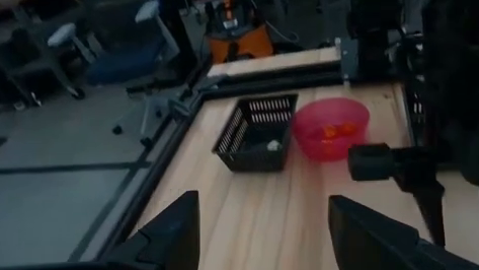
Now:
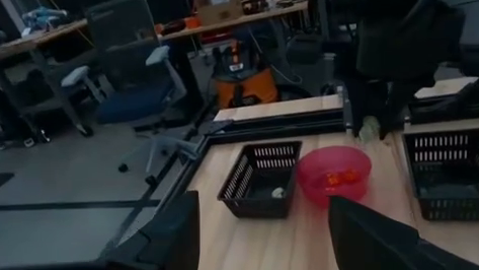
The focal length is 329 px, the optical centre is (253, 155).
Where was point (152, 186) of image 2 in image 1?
[147, 147]
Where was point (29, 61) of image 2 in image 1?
[13, 19]
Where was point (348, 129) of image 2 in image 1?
[346, 81]
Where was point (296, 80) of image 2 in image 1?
[292, 38]
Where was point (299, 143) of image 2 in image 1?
[295, 96]
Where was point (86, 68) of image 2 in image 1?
[73, 26]
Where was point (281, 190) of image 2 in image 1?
[276, 143]
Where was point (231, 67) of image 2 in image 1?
[225, 24]
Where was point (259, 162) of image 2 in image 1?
[254, 116]
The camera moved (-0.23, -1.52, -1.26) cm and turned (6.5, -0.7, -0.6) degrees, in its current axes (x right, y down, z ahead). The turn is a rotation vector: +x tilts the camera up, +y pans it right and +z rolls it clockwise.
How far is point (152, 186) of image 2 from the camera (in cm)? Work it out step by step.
In image 1: (147, 147)
Lens distortion: small
With the camera's turn undone = (147, 147) rotated by (-6.5, 0.7, 0.6) degrees = (151, 183)
Disparity in y = 183 - 186 = -3 px, too small to triangulate
Depth ≈ 232.2 cm
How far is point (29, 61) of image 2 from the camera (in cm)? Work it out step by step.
In image 1: (13, 19)
Lens distortion: small
With the camera's turn undone = (13, 19) rotated by (-6.5, 0.7, 0.6) degrees = (29, 60)
Disparity in y = 60 - 61 = -1 px, too small to triangulate
Depth ≈ 340.7 cm
